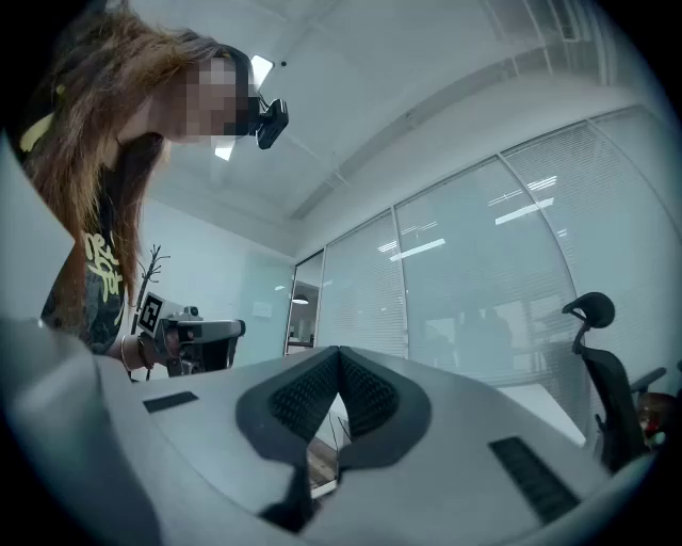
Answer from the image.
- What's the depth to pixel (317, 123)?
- Roughly 158.2 cm from the viewpoint.
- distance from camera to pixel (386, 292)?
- 131.2 cm.
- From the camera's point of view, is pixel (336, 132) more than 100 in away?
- No
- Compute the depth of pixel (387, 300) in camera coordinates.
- It's roughly 128.2 cm from the lens.
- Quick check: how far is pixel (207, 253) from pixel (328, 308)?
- Around 190.2 cm.
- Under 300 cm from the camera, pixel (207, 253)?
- Yes
